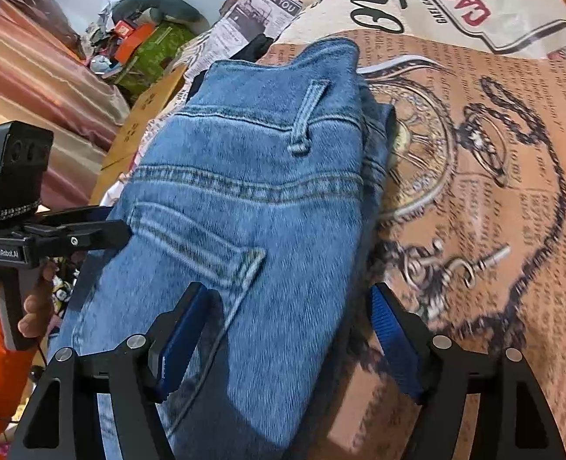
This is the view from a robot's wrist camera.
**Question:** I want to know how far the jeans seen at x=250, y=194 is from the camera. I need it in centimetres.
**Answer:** 13.0 centimetres

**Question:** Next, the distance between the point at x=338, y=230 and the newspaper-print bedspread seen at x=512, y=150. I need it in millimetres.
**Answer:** 149 millimetres

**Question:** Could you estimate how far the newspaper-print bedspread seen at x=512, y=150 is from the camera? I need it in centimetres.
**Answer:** 13.0 centimetres

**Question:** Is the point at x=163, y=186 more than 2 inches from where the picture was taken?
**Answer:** yes

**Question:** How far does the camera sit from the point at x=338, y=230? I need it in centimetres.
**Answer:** 10.3 centimetres

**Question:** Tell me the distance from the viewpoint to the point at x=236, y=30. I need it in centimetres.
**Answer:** 49.9 centimetres

